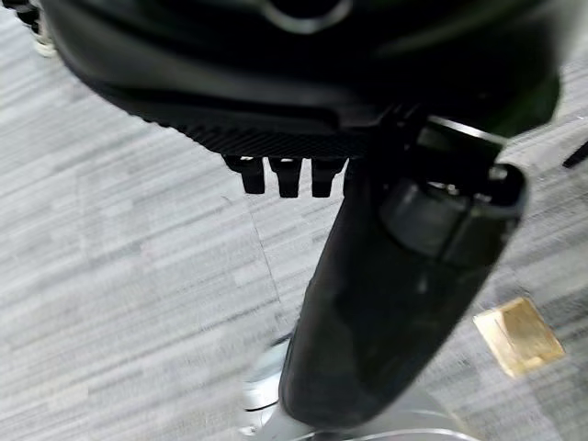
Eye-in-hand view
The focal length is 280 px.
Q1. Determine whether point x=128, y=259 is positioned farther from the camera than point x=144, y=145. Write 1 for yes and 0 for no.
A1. 0

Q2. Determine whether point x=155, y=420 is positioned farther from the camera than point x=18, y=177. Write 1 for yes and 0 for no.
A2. 0

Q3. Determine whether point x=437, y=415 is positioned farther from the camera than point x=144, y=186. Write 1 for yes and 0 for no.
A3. 0

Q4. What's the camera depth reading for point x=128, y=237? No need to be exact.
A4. About 771 mm.

